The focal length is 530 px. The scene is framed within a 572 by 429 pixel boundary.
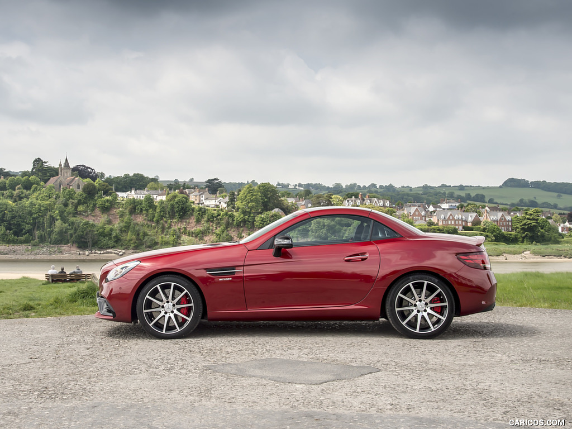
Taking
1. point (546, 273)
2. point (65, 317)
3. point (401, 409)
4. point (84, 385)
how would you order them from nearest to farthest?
point (401, 409), point (84, 385), point (65, 317), point (546, 273)

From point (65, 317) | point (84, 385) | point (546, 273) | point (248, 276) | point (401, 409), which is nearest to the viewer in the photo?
point (401, 409)

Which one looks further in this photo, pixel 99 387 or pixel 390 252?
pixel 390 252

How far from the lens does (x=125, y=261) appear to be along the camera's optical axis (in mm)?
6141

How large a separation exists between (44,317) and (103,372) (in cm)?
380

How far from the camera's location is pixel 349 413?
337 cm

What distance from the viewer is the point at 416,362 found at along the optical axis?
4766 millimetres

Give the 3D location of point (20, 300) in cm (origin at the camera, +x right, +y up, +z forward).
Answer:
(-744, -241, 1481)

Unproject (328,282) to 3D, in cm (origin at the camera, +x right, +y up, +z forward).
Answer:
(47, -76, 586)

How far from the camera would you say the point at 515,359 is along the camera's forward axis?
489 centimetres

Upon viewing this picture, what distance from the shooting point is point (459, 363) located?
473cm

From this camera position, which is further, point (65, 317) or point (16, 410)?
point (65, 317)

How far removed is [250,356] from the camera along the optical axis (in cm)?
499

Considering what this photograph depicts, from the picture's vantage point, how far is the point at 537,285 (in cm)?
1474

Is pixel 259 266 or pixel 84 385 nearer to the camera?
pixel 84 385

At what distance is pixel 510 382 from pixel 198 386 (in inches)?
94.7

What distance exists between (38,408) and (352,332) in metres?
3.68

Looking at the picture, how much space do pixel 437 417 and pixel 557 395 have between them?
108 centimetres

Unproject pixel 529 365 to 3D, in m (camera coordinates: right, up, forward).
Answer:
(2.15, -1.33, 4.66)

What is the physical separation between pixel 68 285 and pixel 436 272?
22605 mm

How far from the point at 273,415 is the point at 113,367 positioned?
6.43 feet

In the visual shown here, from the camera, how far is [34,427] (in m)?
3.14

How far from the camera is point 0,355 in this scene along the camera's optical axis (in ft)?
17.0
